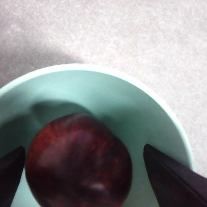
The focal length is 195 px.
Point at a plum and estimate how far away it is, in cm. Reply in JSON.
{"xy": [78, 161], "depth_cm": 9.5}
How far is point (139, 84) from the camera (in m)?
0.102
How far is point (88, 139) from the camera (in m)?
0.101
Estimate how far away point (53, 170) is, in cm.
9.5
